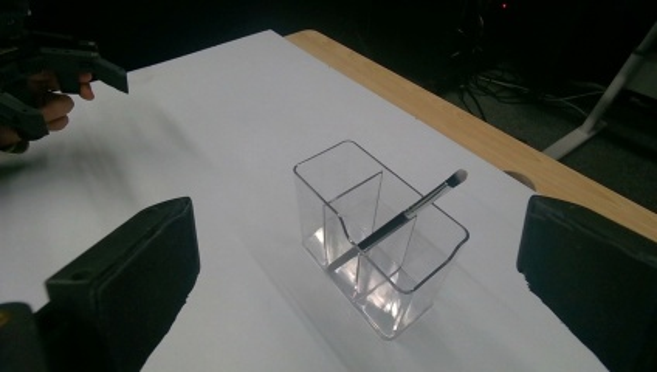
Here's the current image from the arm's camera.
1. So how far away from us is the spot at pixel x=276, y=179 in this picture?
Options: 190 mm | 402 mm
402 mm
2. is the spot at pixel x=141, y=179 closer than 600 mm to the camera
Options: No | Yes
Yes
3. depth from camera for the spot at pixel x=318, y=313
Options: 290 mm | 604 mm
290 mm
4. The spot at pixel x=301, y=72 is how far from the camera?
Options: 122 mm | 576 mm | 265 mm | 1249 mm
576 mm
